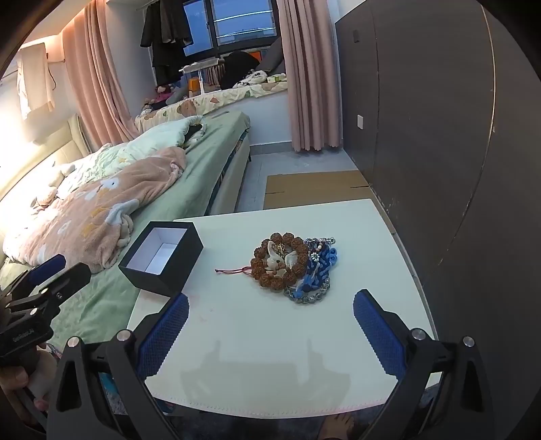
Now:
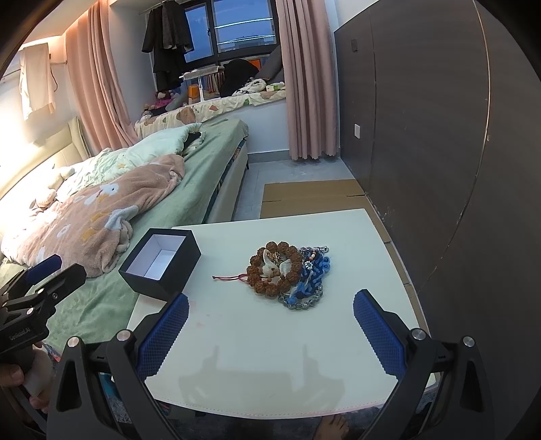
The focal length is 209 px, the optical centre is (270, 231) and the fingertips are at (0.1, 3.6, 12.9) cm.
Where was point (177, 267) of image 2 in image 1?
[178, 261]
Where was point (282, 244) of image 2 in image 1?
[288, 236]
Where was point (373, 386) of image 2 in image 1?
[376, 382]
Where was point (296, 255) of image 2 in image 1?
[301, 246]
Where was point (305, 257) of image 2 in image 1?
[312, 249]
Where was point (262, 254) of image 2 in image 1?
[266, 246]
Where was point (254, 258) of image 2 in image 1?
[258, 250]
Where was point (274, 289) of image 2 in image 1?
[280, 283]
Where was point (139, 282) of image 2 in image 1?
[140, 277]
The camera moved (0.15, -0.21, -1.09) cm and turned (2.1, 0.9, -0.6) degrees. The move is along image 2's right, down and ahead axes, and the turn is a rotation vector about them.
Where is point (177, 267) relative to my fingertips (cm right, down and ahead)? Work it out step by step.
Same point in image 1: (178, 261)
Lens distortion: small
Without the rotation = (178, 261) rotated by (-2.1, -0.9, 0.6) degrees = (173, 268)
Disparity in x = 173 - 177 = -4 px, too small to triangulate
Depth ≈ 30.8 cm
Right of the camera ≈ -14.9 cm
Down from the camera ≈ 5.8 cm
Offset = (right, down, depth) - fingertips = (-14.9, 5.8, 30.8) - (0.1, 3.6, 12.9) = (-15.0, 2.2, 17.9) cm
Between the fingers? no
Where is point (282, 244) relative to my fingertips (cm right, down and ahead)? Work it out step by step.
Same point in image 1: (288, 236)
Lens distortion: small
Without the rotation = (288, 236) rotated by (-2.1, -0.9, 0.6) degrees = (285, 244)
Disparity in x = 285 - 282 = 3 px, too small to triangulate
Depth ≈ 33.8 cm
Right of the camera ≈ 2.1 cm
Down from the camera ≈ 2.1 cm
Offset = (right, down, depth) - fingertips = (2.1, 2.1, 33.8) - (0.1, 3.6, 12.9) = (2.0, -1.5, 20.9) cm
Between the fingers? no
